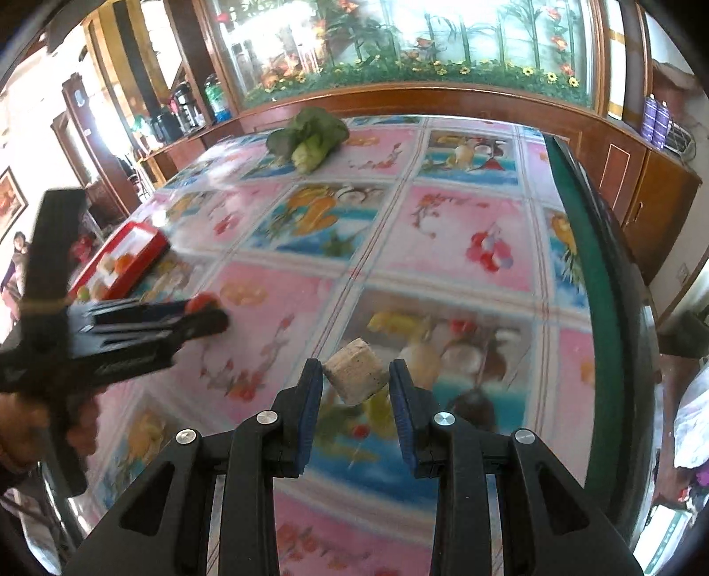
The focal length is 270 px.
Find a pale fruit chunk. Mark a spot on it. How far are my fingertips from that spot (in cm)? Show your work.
Where the fingertips would meet: pixel (354, 370), depth: about 12.9 cm
Pale fruit chunk: pixel (355, 372), depth: about 10.9 cm
Forward = object depth - fingertip depth = 10.9 - 12.9 = -2.0 cm
Right of the fingertips: about 0.0 cm
Down from the fingertips: about -0.5 cm
Straight-line distance = sqrt(forward^2 + right^2 + down^2) = sqrt((-2.0)^2 + 0.0^2 + (-0.5)^2) = 2.1 cm
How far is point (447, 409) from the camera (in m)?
0.13
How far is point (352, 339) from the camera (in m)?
0.17
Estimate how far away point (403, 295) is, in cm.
18.4
